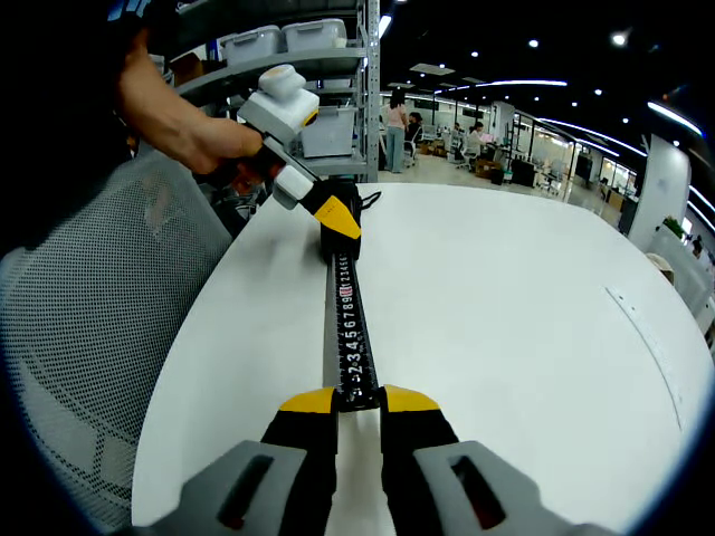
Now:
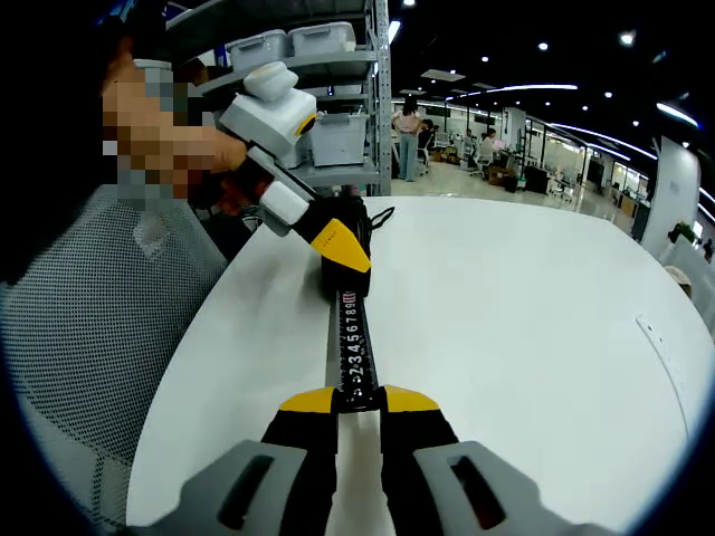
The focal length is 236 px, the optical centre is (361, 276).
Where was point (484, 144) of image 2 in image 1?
[471, 137]
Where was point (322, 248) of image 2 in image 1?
[322, 219]
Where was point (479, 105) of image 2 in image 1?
[468, 99]
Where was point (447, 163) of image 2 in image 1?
[434, 156]
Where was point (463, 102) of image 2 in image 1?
[451, 95]
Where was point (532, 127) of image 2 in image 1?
[520, 122]
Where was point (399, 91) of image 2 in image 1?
[387, 84]
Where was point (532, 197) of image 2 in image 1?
[519, 189]
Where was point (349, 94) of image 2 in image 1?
[338, 87]
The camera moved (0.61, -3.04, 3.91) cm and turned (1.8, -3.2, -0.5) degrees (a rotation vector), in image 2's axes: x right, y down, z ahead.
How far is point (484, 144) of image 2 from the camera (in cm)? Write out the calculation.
Same point in image 1: (471, 137)
Lens distortion: too large to triangulate
Depth ≈ 386.0 cm
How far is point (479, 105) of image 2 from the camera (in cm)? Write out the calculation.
Same point in image 1: (468, 99)
Lens distortion: too large to triangulate
Depth ≈ 443.9 cm
